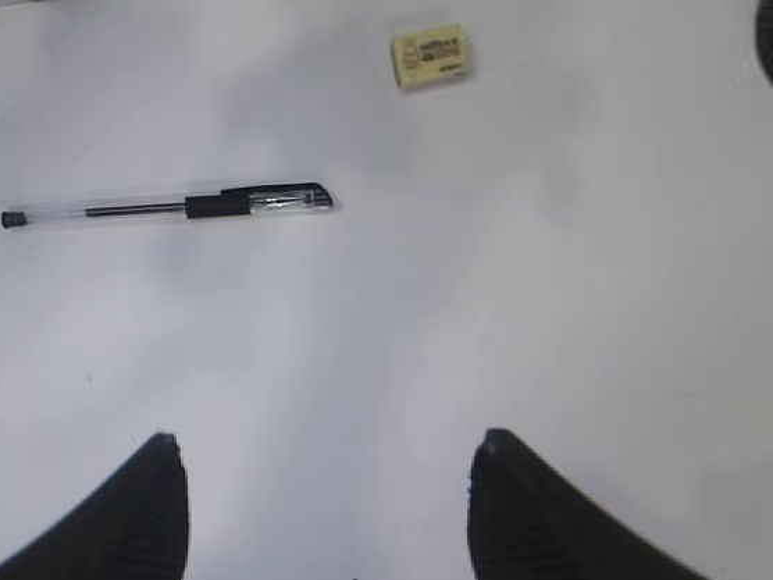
Vertical misalignment, gripper frame, to the eraser at pixel (430,54): how much and which way?
Answer:
Up 49 millimetres
In the direction the gripper is pointing, how far off is the eraser at pixel (430,54)?
Answer:
233 millimetres
quick check: the eraser at pixel (430,54) left or right of the tool tip
Answer:
Right
